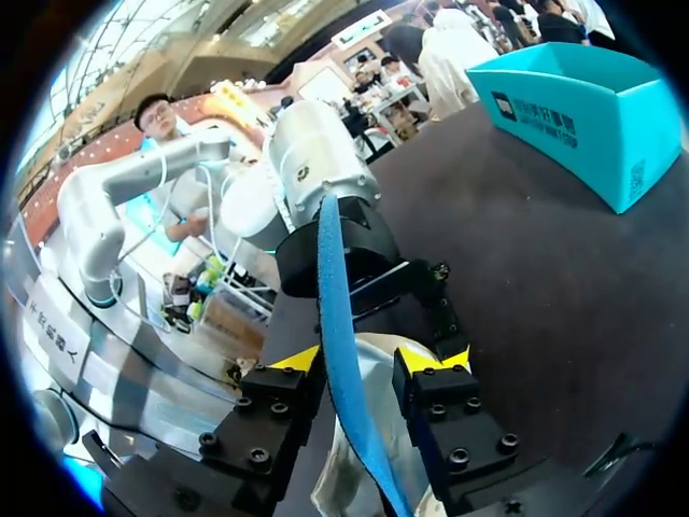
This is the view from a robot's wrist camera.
<question>What's the z-distance of the surface at (194, 362) from the camera?</question>
<answer>I'd estimate 169.2cm.</answer>
<question>Depth estimate for the surface at (322, 80), please.</question>
<answer>Looks like 448.1cm.</answer>
<question>In this picture, how far from the camera is the surface at (255, 304)?</question>
<answer>Around 187.1cm.</answer>
<question>Depth estimate for the surface at (406, 223), please.</question>
<answer>37.4cm, roughly.</answer>
